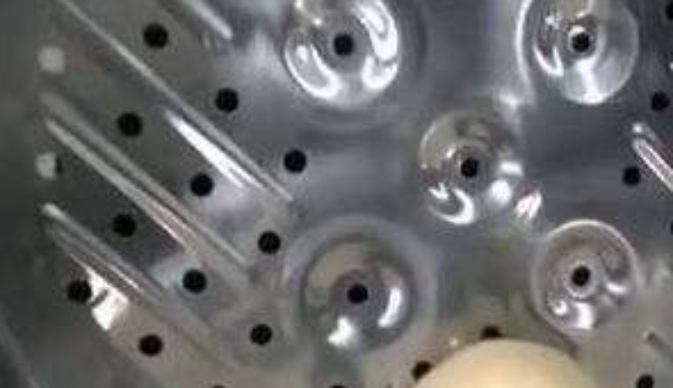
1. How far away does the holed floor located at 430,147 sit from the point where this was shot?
Around 225 millimeters.
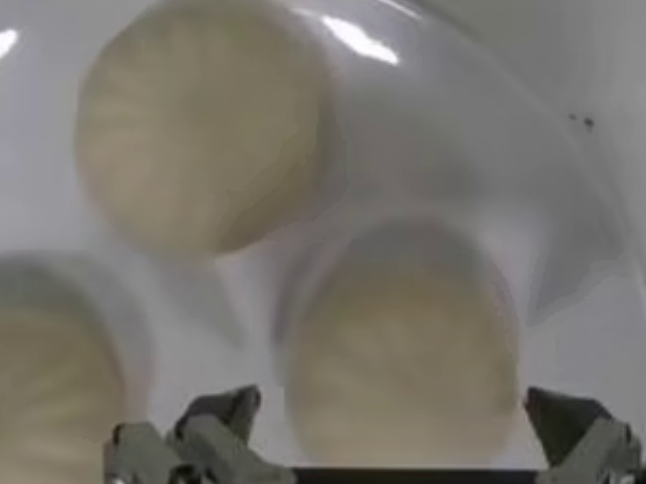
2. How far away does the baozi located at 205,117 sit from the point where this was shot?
Around 221 millimeters.
